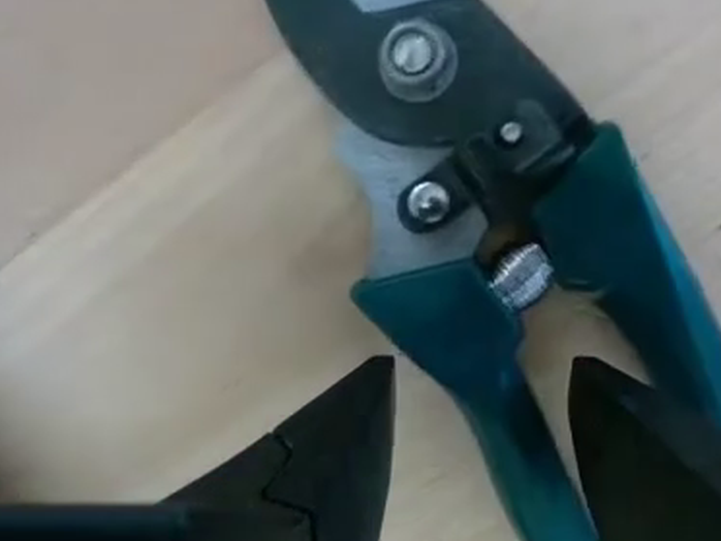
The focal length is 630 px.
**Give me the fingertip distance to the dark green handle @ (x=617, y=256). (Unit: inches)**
1.2

